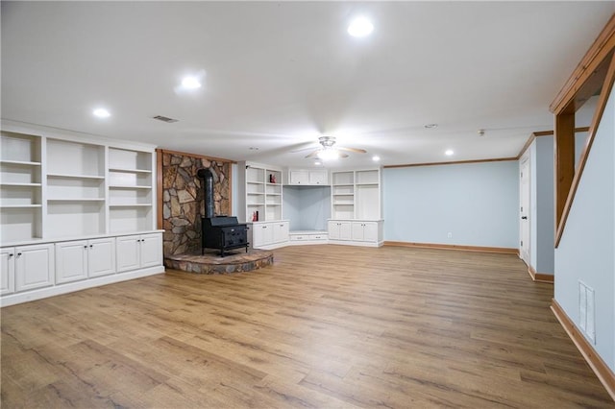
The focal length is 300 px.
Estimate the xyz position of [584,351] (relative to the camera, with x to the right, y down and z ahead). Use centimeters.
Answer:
(220, 117, 237)

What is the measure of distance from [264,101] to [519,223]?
6.75 m

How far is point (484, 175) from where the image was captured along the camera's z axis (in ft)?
24.4

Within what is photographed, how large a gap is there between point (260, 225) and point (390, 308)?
5.01 meters

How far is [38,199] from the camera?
4.27 metres

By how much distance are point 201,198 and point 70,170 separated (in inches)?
95.1

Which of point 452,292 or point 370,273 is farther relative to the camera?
point 370,273

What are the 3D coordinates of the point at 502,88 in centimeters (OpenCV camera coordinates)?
(185, -110, 284)

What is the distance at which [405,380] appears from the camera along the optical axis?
6.83 ft

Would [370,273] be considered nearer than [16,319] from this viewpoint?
No

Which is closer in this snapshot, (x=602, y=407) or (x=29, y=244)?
(x=602, y=407)

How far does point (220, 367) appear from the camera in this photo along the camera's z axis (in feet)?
7.44

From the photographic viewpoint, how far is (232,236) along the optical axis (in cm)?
621

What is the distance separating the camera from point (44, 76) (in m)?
2.51

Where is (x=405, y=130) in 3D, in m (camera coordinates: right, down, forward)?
(1.45, -1.10, 4.42)

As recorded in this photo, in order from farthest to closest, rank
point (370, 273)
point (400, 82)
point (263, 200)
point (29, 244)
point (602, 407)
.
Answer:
1. point (263, 200)
2. point (370, 273)
3. point (29, 244)
4. point (400, 82)
5. point (602, 407)

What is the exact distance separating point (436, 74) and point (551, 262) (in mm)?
3810

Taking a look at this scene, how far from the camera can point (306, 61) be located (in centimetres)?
230

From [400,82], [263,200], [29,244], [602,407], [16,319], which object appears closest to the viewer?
[602,407]

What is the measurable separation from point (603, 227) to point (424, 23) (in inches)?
74.8

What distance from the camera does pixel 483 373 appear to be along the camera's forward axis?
7.07 feet

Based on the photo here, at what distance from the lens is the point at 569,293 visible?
9.45 ft

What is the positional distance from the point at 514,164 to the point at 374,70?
644cm
